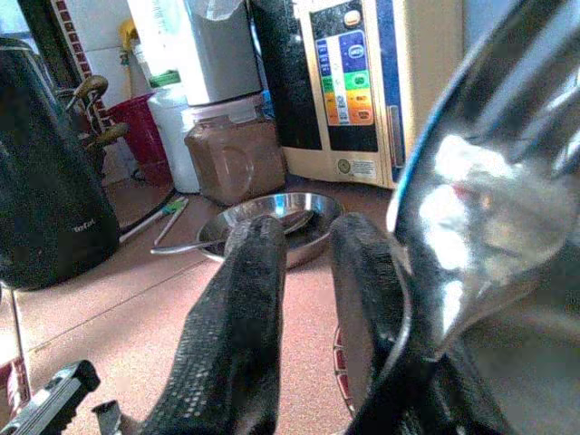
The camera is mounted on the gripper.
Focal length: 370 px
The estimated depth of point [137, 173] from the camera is 81 cm.
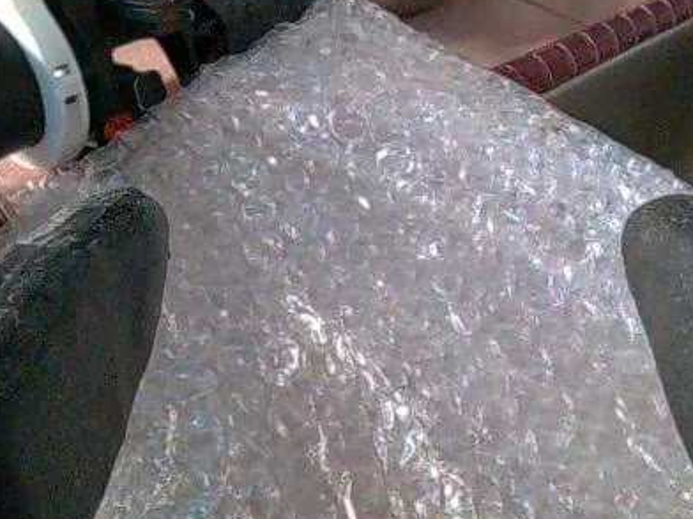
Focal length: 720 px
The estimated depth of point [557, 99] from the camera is 33 cm.
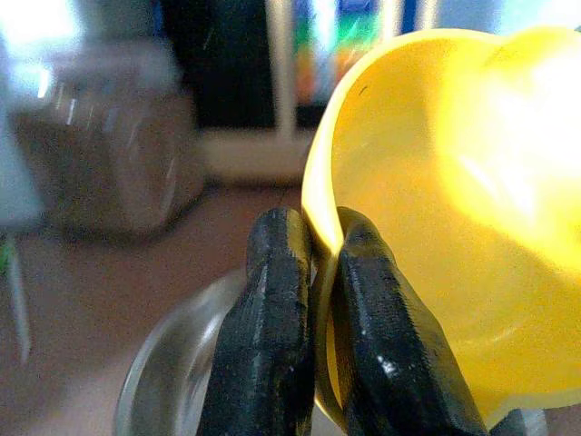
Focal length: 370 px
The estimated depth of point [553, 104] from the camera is 14 cm.
